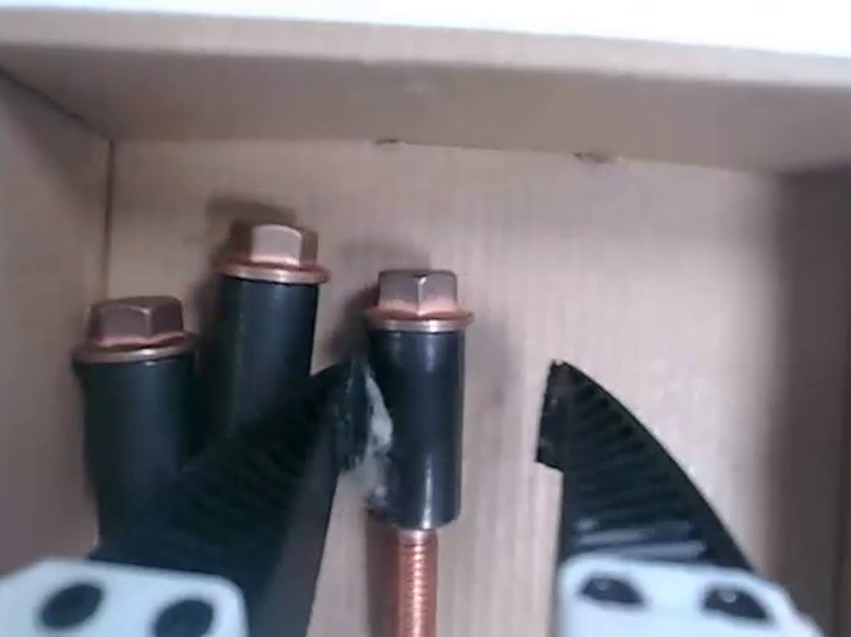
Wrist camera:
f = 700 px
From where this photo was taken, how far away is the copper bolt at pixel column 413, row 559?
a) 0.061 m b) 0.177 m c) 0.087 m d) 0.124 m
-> d)
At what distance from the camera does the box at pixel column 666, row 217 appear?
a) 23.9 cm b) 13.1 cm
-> b)
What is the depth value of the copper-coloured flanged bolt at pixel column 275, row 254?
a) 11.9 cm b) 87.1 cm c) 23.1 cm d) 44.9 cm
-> a)
